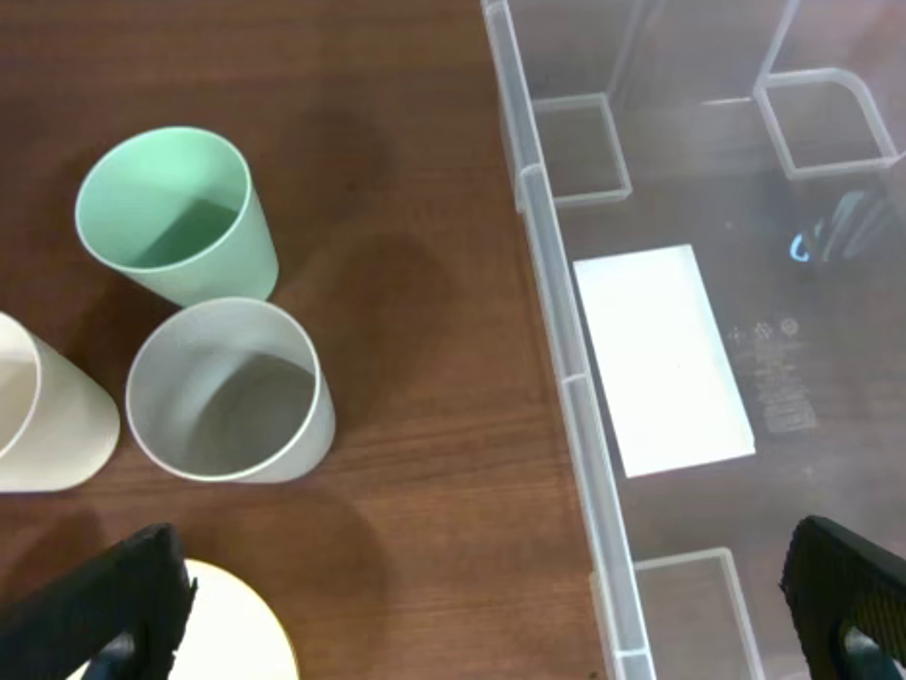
<question>State whether the container at (808, 154) appears left or right of the gripper.</question>
<answer>Right.</answer>
<question>How far in front of the tool tip does the container at (808, 154) sit along the gripper's axis, ignoring sideways offset? Roughly is fine.</question>
<answer>About 34 centimeters along the axis.</answer>
